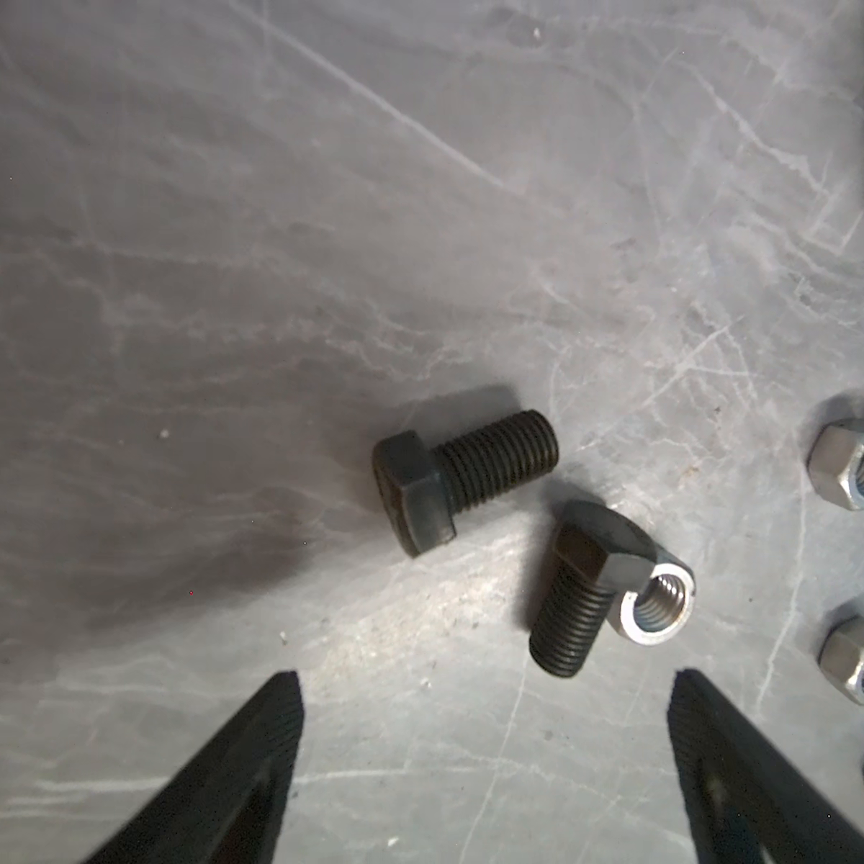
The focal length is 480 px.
If the image were mirrored left-to-right, which side would the silver nut seen at (858, 451) be on relative to the threaded black hex-head bolt seen at (430, 484), right or left? Answer: left
To slide the silver nut seen at (858, 451) away from the threaded black hex-head bolt seen at (430, 484), which way should I push it, left or right, from the camera's view? Answer: right
Suppose scene points in front of the lens get negative z values. Which object's z is the minimum of the two, the silver nut seen at (858, 451) or the threaded black hex-head bolt seen at (430, 484)? Answer: the silver nut
Advising a photographer using on-camera flash on two matching objects: which risks being overexposed, the threaded black hex-head bolt seen at (430, 484) or the silver nut seen at (858, 451)? Answer: the threaded black hex-head bolt
